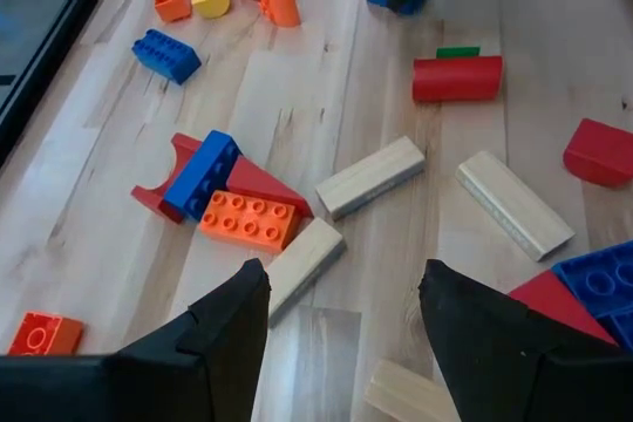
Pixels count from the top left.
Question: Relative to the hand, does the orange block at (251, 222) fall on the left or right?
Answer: left

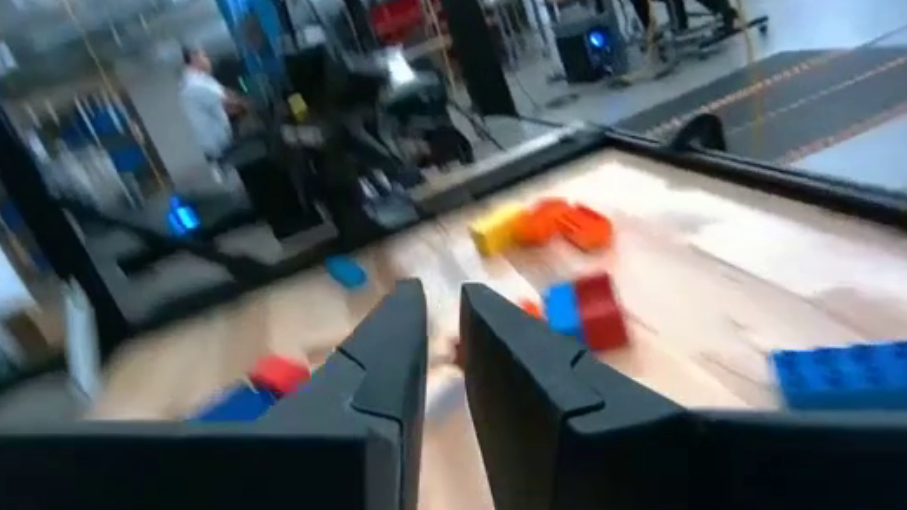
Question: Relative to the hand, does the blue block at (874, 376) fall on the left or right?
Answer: right

